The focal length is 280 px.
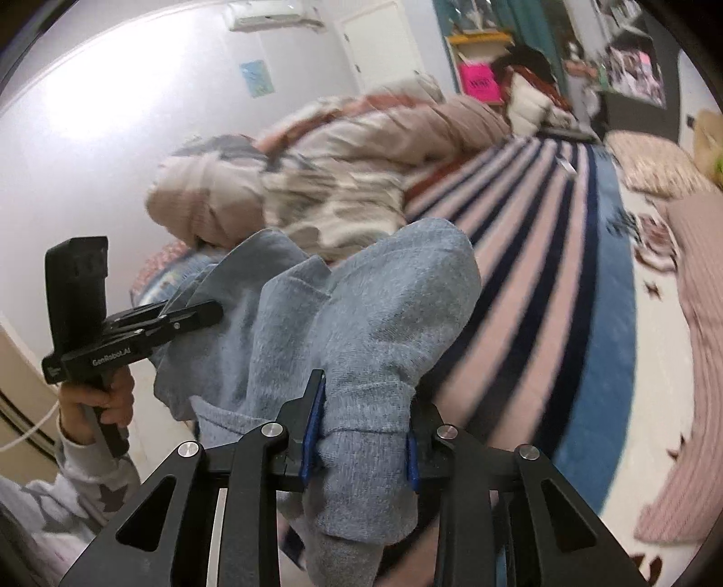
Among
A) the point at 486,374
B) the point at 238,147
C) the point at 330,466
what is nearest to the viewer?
the point at 330,466

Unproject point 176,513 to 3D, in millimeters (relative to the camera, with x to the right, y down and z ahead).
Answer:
(-41, 48, 41)

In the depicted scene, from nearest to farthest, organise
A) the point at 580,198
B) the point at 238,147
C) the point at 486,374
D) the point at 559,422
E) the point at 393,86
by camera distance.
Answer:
1. the point at 559,422
2. the point at 486,374
3. the point at 580,198
4. the point at 238,147
5. the point at 393,86

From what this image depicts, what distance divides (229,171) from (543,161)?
0.911 m

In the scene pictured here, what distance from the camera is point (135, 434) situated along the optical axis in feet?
3.039

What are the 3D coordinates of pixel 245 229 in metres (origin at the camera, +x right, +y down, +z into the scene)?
(-0.276, -0.195, 0.645)

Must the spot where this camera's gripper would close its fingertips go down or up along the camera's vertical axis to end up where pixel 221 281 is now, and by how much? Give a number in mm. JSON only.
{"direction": "up", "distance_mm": 56}

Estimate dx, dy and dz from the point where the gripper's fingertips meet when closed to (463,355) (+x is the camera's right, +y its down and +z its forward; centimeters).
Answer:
(11.2, 1.4, 14.2)

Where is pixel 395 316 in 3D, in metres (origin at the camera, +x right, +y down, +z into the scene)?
(0.016, 0.004, 0.109)

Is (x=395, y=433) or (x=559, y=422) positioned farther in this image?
(x=559, y=422)

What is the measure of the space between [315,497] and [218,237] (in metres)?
0.731

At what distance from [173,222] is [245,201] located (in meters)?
0.225

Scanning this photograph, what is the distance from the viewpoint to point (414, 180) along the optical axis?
0.709 metres

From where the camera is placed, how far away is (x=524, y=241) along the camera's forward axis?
385mm

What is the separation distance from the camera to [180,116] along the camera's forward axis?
155.0 centimetres

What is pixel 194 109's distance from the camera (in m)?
1.612

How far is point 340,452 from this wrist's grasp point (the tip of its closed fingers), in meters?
0.050

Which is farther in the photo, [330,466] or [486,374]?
[486,374]

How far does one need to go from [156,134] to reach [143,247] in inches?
36.61

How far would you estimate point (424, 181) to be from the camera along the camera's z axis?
2.242 ft

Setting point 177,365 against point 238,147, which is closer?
point 177,365

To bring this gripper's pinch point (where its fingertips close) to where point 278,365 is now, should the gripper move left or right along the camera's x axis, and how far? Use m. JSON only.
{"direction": "left", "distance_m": 0.043}

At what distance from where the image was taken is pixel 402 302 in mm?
112

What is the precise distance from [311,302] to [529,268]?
13.06 inches

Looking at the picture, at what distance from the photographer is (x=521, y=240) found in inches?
15.36

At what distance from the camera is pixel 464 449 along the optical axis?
0.066 meters

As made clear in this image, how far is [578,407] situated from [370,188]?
494 millimetres
